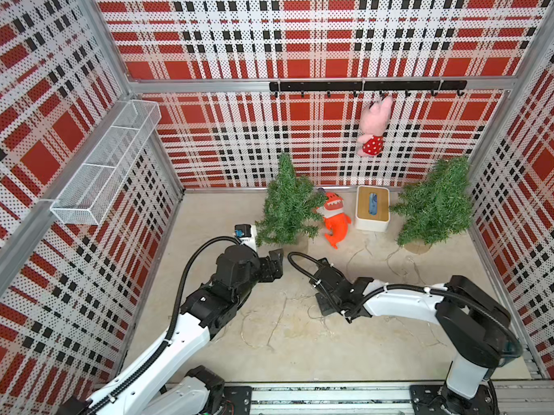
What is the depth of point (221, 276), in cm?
57.2
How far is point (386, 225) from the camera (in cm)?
107.3
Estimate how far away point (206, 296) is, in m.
0.566
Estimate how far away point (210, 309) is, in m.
0.538
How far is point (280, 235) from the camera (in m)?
0.827
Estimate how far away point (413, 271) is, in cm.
99.0
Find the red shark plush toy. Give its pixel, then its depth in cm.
(338, 222), 107.7 cm
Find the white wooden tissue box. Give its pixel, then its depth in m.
(373, 212), 1.080 m
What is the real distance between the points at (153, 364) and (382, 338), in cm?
61.6
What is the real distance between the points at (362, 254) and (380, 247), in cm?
7.1
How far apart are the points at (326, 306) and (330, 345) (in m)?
0.125
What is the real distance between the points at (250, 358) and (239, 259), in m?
0.407
